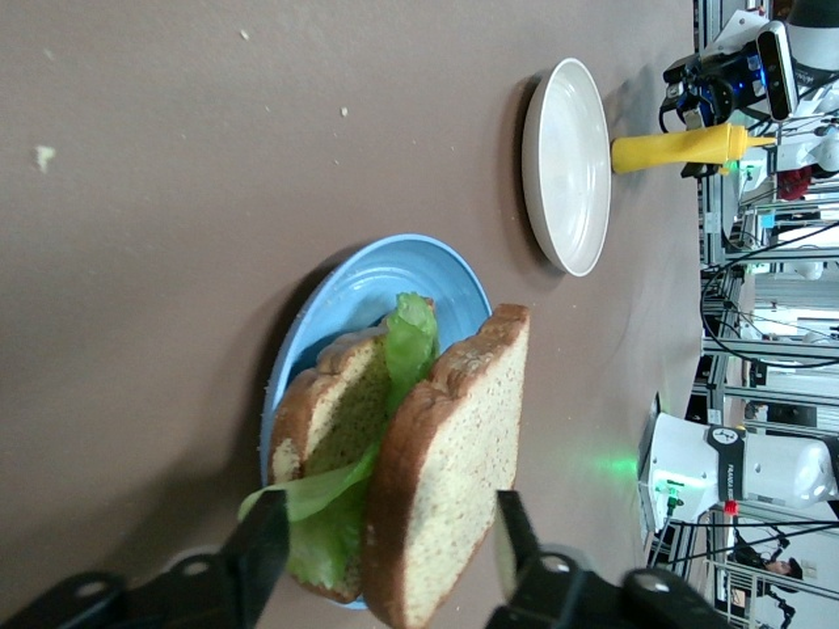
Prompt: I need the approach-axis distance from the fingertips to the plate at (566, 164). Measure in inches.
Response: approximately 14.6 inches

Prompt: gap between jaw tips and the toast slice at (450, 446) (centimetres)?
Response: approximately 3.7 centimetres

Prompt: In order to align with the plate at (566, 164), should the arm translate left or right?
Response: right

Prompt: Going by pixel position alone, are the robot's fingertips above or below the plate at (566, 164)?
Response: below

